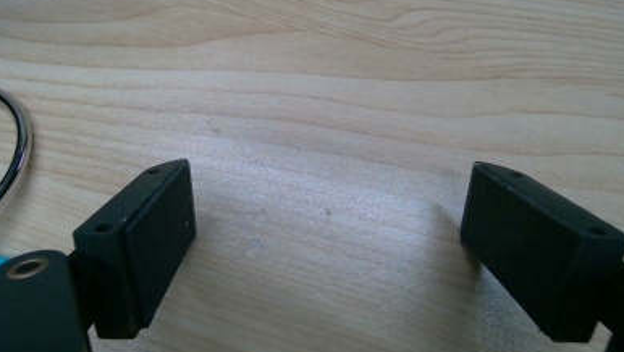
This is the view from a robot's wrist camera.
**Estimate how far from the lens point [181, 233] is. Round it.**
8 cm, roughly.

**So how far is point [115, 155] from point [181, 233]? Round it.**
Roughly 5 cm in a straight line.

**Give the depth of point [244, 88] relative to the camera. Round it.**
Roughly 13 cm from the viewpoint.

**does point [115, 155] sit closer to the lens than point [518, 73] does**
yes

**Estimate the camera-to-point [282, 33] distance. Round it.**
Looks like 14 cm.

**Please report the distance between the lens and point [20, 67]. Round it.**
It's about 13 cm away.

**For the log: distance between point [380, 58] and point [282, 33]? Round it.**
Estimated: 4 cm.

